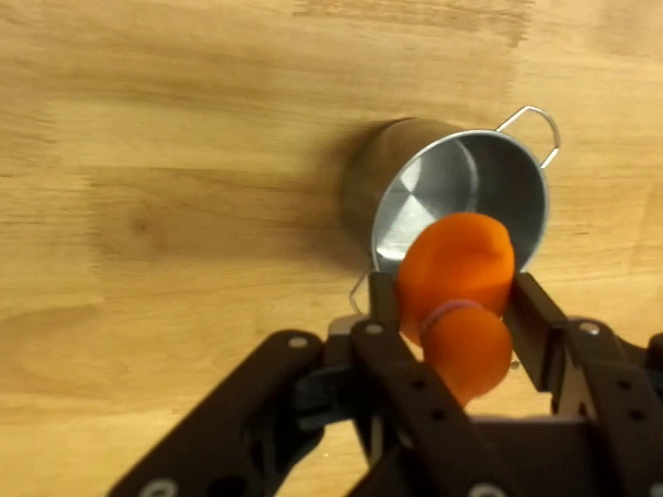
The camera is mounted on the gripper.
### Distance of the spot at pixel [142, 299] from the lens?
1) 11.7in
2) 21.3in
1) 11.7in

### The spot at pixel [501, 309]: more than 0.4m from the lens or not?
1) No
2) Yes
1) No

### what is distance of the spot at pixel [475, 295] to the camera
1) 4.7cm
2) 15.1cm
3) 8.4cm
2) 15.1cm

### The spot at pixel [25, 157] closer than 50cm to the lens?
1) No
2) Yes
2) Yes

